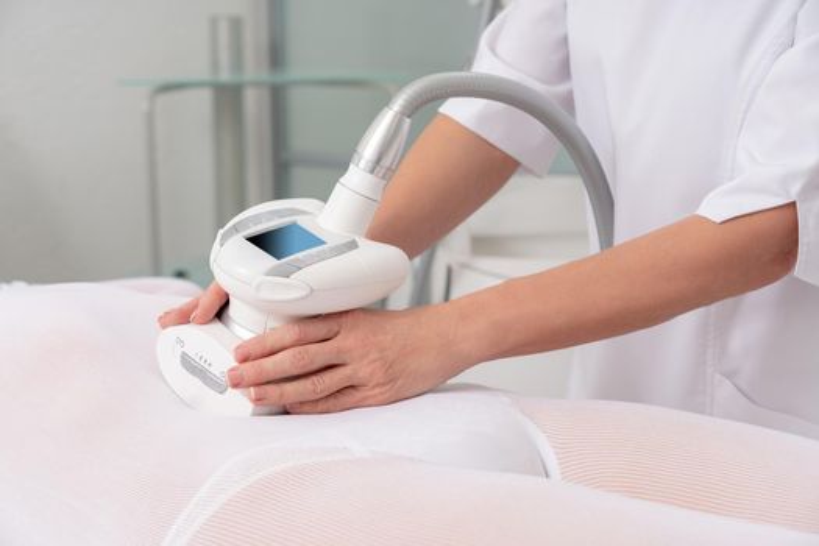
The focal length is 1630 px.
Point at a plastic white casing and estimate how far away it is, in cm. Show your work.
Pixel: (276, 292)
Endpoints: (167, 379), (376, 205)
Apparent span = sqrt((376 - 167)**2 + (379 - 205)**2) = 272 px
Physical span ~ 18.6 cm
Depth = focal length * physical span / apparent span = 1630 * 18.6 / 272 = 111.5 cm
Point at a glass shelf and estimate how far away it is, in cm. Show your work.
Pixel: (273, 81)
Endpoints: (120, 81), (414, 75)
Apparent span = sqrt((414 - 120)**2 + (81 - 75)**2) = 294 px
Physical span ~ 54.3 cm
Depth = focal length * physical span / apparent span = 1630 * 54.3 / 294 = 301.1 cm
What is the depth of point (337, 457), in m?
0.97
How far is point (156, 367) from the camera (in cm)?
116.6
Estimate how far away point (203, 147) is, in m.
3.73
